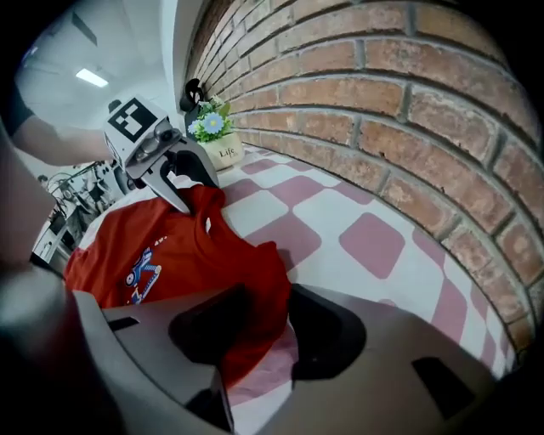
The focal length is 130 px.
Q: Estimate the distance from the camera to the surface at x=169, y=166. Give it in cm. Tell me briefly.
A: Depth: 17.1 cm.
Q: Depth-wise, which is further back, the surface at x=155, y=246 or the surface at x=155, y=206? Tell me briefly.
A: I'd go with the surface at x=155, y=206.
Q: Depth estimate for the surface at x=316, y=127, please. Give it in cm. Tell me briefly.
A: About 20.1 cm.
